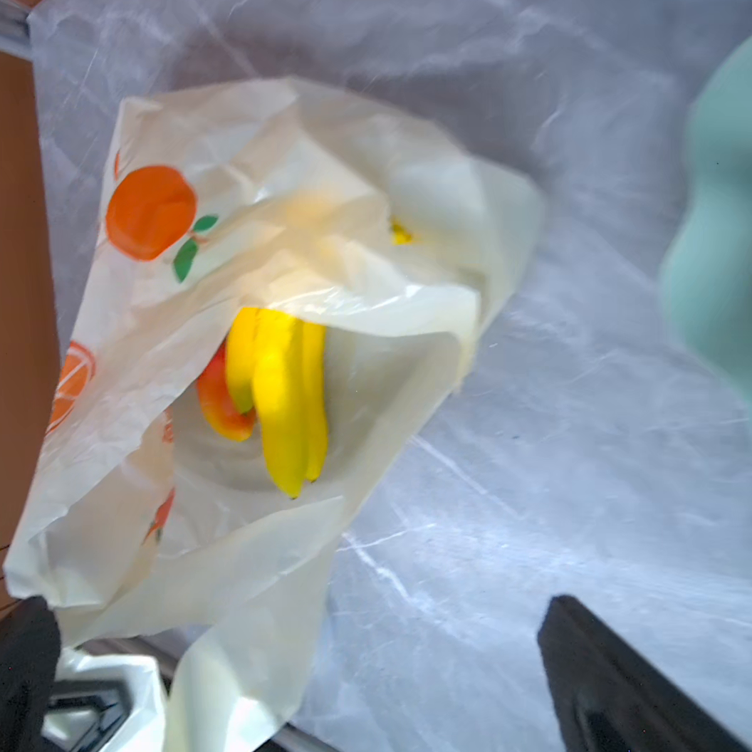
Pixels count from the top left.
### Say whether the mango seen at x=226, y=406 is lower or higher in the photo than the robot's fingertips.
higher

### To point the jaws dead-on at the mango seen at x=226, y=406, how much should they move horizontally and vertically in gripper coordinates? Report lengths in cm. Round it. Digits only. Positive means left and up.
7, -12

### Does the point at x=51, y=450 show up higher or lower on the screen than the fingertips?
higher

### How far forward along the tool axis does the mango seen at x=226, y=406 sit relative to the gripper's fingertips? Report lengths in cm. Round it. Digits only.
27

